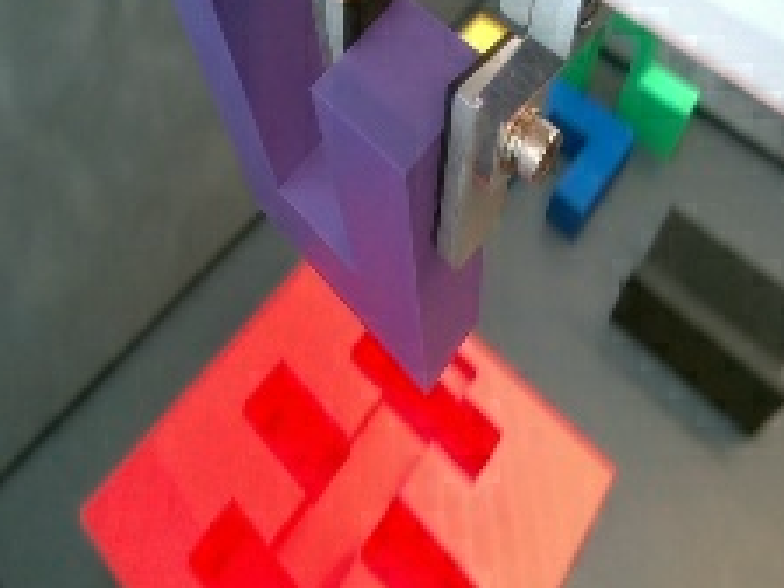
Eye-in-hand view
Query: What's the camera's distance to the block at 719,348 (centimetres)?
Result: 38.4 centimetres
Query: What's the camera's distance to the red board (centimetres)?
Result: 32.6 centimetres
Query: How long does the block at 719,348 measure from end to end (centimetres)?
Result: 13.1 centimetres
Query: Any idea how far the block at 719,348 is from the red board at 309,537 (centimetres)?
Result: 29.8 centimetres
